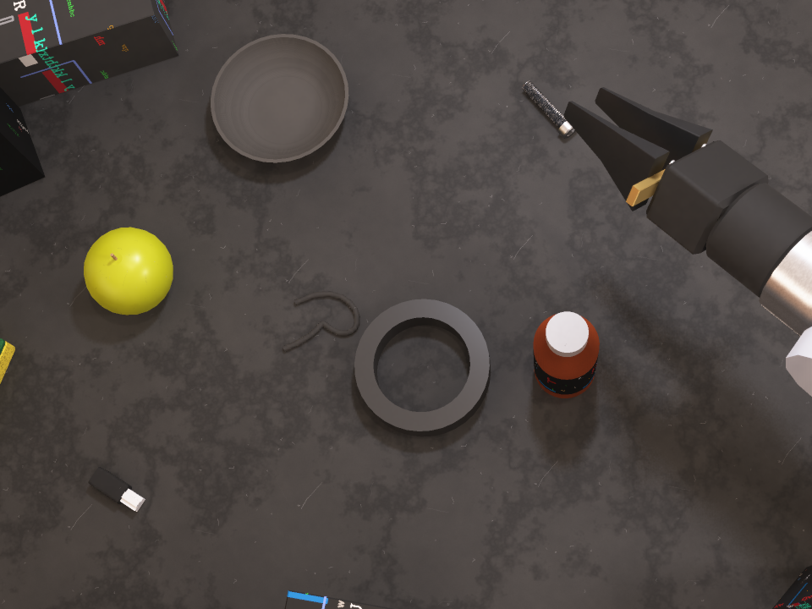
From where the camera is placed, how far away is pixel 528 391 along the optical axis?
39.75 inches

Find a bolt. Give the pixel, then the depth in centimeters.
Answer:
(549, 110), 106.1 centimeters

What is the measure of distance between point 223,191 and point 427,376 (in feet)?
0.78

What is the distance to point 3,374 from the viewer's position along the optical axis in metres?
1.05

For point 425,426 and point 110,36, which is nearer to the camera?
point 425,426

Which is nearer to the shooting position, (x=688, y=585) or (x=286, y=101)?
(x=688, y=585)

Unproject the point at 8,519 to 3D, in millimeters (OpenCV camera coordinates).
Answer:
(-319, 172, 1025)

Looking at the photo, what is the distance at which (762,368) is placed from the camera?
99.6 centimetres

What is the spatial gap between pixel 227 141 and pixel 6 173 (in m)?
0.19

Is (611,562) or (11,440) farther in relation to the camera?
(11,440)

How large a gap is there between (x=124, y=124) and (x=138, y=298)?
182 millimetres

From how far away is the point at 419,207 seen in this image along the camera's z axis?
106.1cm

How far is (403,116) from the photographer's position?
108.5 cm

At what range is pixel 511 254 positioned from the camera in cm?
104.2

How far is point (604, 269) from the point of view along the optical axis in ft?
3.38

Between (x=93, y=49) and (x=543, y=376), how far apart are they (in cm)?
46.7

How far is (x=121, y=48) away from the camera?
3.561 ft

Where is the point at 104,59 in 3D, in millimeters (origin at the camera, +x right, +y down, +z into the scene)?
(-258, -209, 1094)
